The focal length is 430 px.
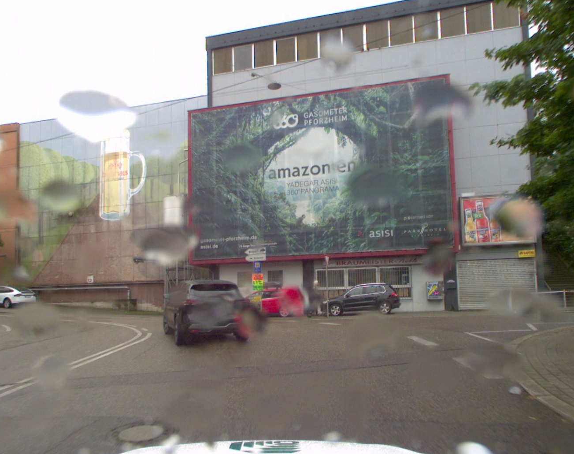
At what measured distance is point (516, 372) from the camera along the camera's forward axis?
6.44 m

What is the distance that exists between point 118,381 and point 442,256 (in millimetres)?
22159

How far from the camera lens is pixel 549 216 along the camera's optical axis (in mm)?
9853

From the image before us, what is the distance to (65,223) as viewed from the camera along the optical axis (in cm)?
3831

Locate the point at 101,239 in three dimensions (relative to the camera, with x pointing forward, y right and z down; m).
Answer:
(37.98, -17.02, 1.11)

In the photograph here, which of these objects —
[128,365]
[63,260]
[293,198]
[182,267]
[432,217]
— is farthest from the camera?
[63,260]

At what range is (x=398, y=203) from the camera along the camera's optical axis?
82.4 feet

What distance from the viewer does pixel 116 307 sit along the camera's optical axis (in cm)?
3513

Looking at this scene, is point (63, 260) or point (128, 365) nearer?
point (128, 365)

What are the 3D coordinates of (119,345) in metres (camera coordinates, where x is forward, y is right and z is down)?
(10.38, -4.31, 2.96)

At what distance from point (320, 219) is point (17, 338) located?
17.4 meters

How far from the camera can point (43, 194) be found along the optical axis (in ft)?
130

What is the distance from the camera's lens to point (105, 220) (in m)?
38.1

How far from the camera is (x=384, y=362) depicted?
297 inches

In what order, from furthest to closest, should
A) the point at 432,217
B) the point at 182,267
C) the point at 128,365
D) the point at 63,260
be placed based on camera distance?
the point at 63,260 > the point at 182,267 > the point at 432,217 > the point at 128,365

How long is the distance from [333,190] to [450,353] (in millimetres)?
18398

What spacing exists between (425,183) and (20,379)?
22624 mm

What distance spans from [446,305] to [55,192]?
34795 mm

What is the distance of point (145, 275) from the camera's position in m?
36.6

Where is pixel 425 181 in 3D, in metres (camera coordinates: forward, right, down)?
(25.05, 7.67, -2.41)

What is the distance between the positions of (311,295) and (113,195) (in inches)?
953

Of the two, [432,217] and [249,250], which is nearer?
[249,250]

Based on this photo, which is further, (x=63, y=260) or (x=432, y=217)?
(x=63, y=260)
